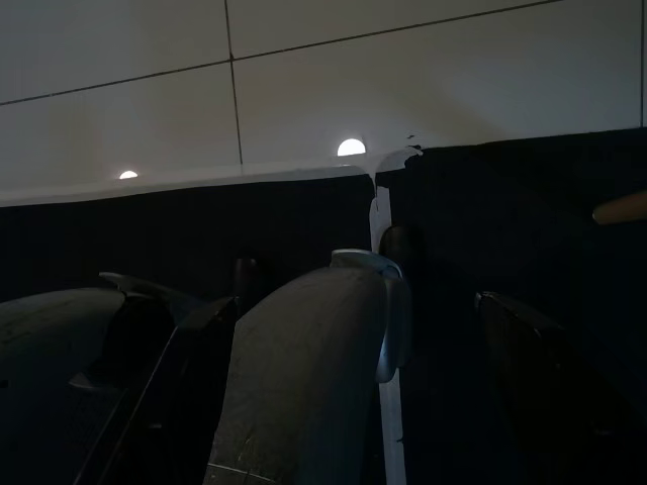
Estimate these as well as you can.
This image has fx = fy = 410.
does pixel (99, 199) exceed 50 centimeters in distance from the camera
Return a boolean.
true
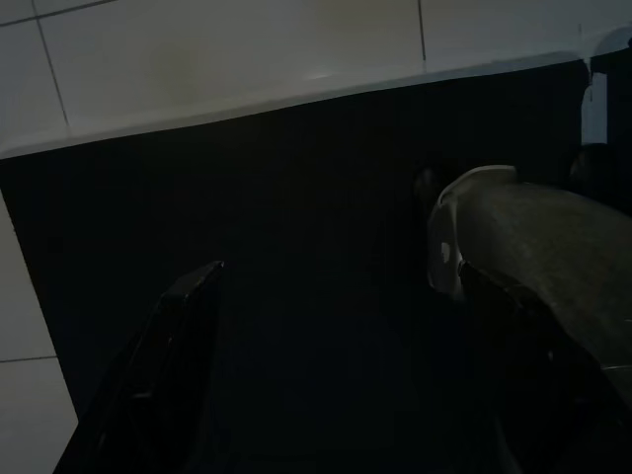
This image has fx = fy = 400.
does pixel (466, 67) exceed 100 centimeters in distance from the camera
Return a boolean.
false
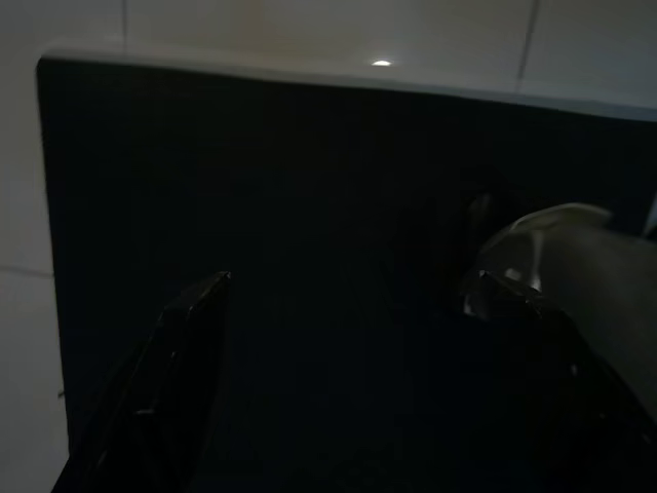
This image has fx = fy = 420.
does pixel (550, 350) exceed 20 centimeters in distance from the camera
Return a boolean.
false
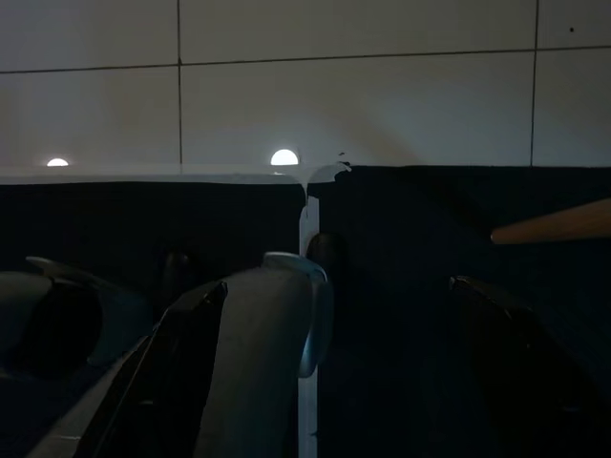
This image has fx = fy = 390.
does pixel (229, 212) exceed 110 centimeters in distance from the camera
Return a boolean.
false
